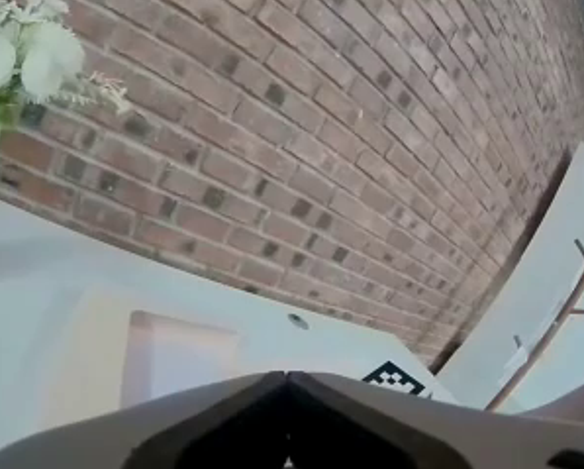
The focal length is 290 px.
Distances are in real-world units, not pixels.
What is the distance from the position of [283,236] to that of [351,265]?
242 mm

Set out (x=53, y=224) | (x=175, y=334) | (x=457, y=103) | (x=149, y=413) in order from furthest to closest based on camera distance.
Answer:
(x=457, y=103), (x=53, y=224), (x=175, y=334), (x=149, y=413)

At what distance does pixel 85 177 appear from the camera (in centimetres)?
45.9

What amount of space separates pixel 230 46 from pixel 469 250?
3.472 feet

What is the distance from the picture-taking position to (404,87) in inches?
25.24

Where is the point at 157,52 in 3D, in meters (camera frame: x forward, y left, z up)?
(0.425, 0.226, 0.308)

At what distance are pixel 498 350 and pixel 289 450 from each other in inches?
55.33

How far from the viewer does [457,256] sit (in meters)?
1.023

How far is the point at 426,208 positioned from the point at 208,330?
0.715m

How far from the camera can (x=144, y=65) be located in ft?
1.398

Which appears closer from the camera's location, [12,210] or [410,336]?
[12,210]

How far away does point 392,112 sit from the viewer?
65.9 centimetres

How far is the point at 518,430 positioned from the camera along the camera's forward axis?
0.056 metres

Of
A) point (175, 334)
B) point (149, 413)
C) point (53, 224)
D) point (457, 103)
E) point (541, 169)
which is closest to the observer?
point (149, 413)

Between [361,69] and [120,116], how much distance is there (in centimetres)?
49.1

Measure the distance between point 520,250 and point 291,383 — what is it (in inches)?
63.12

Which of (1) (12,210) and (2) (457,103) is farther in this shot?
(2) (457,103)

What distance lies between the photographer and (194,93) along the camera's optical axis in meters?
0.479

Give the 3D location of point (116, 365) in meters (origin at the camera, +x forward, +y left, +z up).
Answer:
(0.237, 0.161, -0.122)

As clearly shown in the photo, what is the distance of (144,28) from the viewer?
0.400 meters

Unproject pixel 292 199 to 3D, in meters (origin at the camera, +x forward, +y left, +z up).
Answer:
(0.649, -0.002, 0.078)

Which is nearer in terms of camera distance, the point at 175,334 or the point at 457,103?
the point at 175,334

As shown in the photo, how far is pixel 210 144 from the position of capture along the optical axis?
1.740 ft
